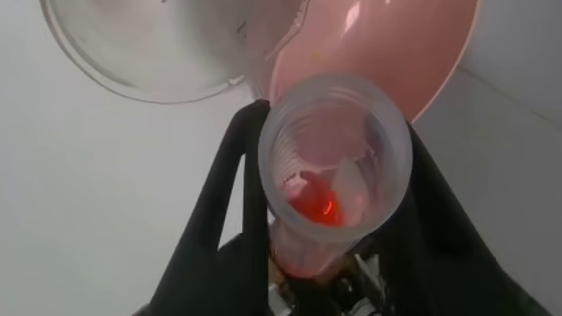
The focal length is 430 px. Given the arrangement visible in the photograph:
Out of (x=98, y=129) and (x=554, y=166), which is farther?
(x=554, y=166)

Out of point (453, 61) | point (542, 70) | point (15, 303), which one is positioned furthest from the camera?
point (542, 70)

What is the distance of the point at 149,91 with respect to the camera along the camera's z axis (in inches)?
9.83

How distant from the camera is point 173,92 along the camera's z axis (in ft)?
0.85

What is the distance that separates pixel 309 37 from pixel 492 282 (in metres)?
0.23

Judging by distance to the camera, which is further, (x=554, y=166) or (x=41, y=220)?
(x=554, y=166)

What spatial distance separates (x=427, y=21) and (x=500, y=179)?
28.4 centimetres

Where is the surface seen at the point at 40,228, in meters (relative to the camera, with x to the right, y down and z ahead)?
(-0.150, 0.044, 0.268)

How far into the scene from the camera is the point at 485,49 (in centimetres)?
38.3

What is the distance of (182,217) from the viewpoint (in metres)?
0.34

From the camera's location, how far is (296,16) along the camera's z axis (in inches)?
6.86

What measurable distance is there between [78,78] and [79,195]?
84 millimetres

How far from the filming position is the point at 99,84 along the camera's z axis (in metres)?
0.23

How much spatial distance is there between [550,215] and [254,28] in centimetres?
38.1

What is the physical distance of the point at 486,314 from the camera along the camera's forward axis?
0.224ft

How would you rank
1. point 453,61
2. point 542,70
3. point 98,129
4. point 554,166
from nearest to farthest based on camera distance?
point 98,129 < point 453,61 < point 542,70 < point 554,166

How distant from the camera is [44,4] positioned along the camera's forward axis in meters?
0.18

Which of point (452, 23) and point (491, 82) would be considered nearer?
point (452, 23)

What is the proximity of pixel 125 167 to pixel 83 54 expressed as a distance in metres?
0.09

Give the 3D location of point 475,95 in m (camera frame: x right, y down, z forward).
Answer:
(0.202, -0.065, 0.439)

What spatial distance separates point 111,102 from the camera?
0.788 ft

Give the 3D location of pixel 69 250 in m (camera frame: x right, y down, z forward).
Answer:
(-0.144, 0.063, 0.294)

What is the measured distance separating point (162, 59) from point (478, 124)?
14.25 inches
